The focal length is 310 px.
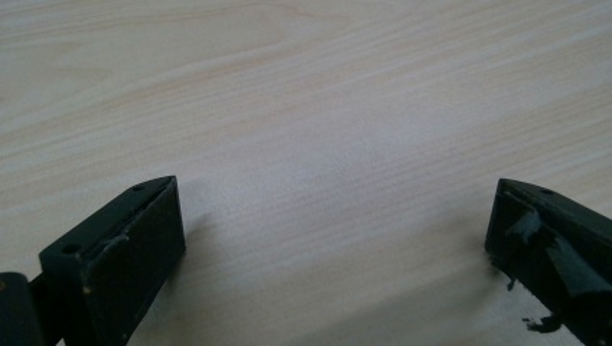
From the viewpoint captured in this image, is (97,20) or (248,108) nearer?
(248,108)

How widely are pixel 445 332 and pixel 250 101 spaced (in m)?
0.104

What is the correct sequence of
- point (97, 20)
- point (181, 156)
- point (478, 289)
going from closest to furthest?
point (478, 289) → point (181, 156) → point (97, 20)

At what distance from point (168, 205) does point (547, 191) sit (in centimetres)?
9.5

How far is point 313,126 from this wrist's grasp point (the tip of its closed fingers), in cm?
2.7

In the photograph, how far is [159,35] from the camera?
14.3 centimetres

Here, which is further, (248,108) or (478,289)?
(248,108)

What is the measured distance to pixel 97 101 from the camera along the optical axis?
127 millimetres

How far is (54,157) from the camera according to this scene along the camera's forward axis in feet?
0.380

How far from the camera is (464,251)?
0.328 feet

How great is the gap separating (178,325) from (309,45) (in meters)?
0.118

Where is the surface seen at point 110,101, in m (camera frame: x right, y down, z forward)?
(-0.080, -0.029, 0.127)

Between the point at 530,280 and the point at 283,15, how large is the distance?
0.140 m

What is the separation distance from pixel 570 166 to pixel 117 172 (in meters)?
0.163

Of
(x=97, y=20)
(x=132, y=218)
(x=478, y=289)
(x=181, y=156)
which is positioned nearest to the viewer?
(x=132, y=218)

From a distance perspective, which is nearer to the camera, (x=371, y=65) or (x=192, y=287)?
(x=192, y=287)

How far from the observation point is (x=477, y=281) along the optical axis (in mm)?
96

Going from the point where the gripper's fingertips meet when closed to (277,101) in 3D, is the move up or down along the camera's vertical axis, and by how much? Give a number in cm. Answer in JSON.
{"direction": "up", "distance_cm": 3.6}

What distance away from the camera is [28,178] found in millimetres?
112

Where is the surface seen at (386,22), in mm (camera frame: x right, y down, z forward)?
(37, -69, 143)

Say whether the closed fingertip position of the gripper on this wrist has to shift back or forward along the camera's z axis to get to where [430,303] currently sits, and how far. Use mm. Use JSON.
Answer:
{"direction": "back", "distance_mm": 20}

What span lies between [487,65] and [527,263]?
3.60 inches

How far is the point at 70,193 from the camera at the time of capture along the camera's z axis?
0.360 feet

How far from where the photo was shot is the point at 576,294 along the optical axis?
0.061 meters

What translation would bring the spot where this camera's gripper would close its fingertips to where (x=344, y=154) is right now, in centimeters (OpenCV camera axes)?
(0.4, -1.4, 0.2)

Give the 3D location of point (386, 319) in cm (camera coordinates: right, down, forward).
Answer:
(2.4, 4.3, 9.2)

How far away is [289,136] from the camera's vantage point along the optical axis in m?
0.119
